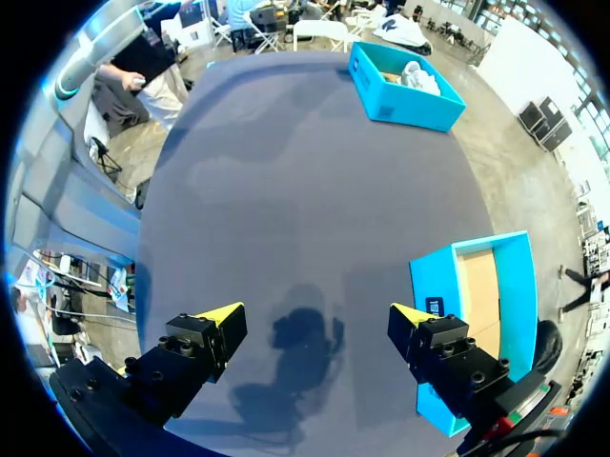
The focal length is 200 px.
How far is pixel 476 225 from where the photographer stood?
0.43 metres

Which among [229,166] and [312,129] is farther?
[312,129]

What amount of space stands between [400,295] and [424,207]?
0.711 feet

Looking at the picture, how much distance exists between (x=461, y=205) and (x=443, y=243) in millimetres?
144

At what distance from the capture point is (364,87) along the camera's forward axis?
0.49m

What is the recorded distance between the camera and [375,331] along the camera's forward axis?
0.34 meters

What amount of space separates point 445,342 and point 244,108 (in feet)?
2.21

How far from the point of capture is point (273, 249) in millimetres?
377

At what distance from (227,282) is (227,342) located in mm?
299

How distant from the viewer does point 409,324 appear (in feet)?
0.29

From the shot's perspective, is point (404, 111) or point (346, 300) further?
point (404, 111)

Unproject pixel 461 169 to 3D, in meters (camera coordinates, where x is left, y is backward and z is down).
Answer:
(-0.443, -0.482, -0.198)

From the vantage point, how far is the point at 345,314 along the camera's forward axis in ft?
1.15

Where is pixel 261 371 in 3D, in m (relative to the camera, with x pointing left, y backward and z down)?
(0.108, -0.305, 0.262)

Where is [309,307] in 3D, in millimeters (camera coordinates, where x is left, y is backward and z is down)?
(17, -349, 135)

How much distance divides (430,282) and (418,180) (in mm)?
268

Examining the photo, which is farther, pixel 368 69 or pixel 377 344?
pixel 368 69

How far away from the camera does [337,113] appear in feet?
1.65

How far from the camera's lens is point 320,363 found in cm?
31.8

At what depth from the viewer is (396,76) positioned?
0.61 meters

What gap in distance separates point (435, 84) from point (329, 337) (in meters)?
0.80

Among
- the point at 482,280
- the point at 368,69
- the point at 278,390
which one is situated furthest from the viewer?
the point at 368,69

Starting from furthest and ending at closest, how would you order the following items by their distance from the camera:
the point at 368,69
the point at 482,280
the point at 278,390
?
the point at 368,69, the point at 482,280, the point at 278,390
